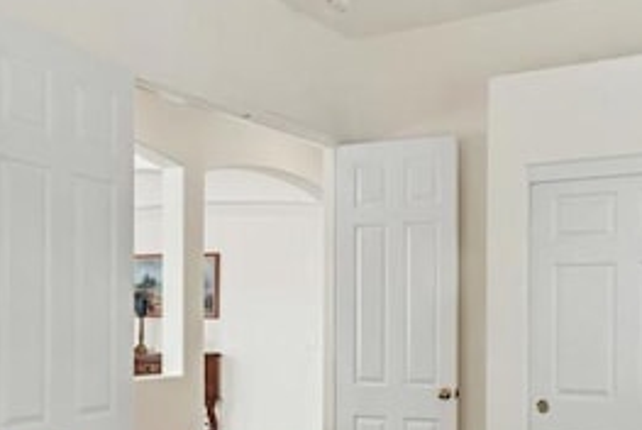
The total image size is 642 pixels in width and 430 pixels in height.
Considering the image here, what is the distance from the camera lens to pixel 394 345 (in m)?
4.48

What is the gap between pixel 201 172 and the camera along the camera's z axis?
5.94 metres

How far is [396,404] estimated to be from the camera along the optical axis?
4.42 m

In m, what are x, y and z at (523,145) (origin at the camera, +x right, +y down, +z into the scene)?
(0.96, -0.33, 3.61)

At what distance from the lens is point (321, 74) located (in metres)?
4.80

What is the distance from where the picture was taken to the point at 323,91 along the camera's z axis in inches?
189

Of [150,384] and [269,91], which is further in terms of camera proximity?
[150,384]

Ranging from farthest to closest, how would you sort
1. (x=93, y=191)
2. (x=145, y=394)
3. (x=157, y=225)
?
1. (x=157, y=225)
2. (x=145, y=394)
3. (x=93, y=191)

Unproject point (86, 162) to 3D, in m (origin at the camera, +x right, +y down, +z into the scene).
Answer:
(-0.86, -0.18, 3.25)

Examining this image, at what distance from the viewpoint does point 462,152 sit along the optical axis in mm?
4509

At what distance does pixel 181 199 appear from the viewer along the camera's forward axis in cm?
579

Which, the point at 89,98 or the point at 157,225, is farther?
the point at 157,225

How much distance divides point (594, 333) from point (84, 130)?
7.40ft

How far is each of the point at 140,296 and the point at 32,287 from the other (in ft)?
16.9

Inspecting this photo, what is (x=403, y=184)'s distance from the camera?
4567 mm

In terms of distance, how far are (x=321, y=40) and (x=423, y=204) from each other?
1151 mm

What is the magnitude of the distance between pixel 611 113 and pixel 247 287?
5.74 metres

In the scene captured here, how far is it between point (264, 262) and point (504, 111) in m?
5.12

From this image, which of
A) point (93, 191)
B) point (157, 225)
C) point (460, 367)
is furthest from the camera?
point (157, 225)

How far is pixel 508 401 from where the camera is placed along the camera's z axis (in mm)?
3479

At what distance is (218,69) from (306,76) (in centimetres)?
73

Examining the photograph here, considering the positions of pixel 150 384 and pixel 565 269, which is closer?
pixel 565 269

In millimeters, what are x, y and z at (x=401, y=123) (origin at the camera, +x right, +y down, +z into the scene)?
(511, -544, 4789)
